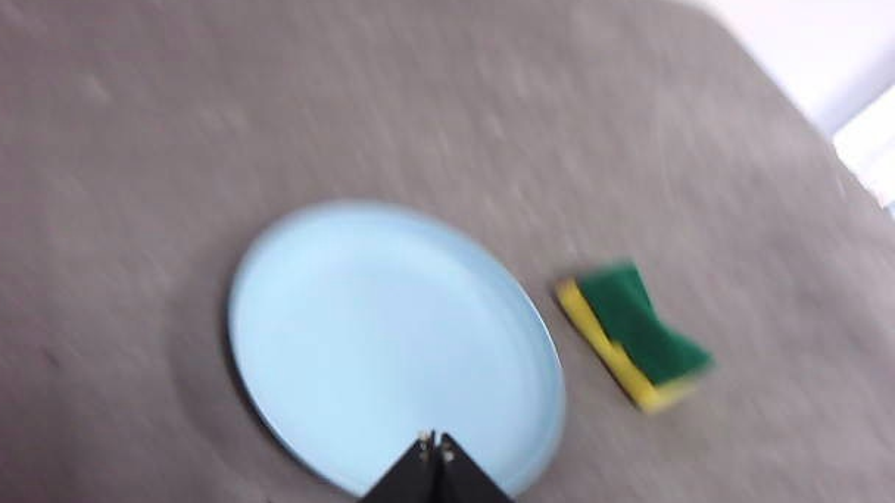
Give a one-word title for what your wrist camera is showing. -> Dishwashing
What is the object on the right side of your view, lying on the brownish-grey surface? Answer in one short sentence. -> It is a green and yellow sponge.
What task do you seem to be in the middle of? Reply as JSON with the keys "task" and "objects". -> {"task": "possibly cleaning or tidying up dishware", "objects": ["light blue plate", "green and yellow sponge"]}
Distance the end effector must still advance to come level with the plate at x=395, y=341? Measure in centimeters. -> 25.7 centimeters
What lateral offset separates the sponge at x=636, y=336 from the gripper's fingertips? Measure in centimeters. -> right 13.7 centimeters
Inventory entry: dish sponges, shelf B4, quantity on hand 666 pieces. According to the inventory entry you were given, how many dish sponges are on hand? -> 666 pieces
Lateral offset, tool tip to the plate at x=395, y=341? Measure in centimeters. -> left 2.4 centimeters
